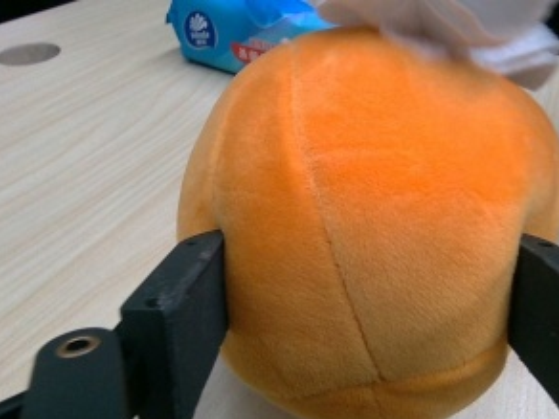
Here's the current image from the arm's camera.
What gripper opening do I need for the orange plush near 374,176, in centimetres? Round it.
8
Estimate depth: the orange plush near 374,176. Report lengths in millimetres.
78
